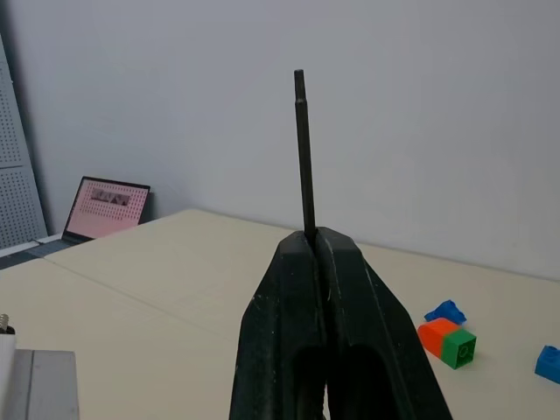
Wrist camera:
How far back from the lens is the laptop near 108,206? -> 99.5 centimeters
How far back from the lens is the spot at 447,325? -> 38.3 centimeters
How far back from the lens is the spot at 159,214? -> 96.4 centimeters
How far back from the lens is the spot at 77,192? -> 106.9 centimeters
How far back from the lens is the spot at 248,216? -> 80.9 centimeters
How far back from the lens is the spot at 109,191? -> 100.5 centimeters
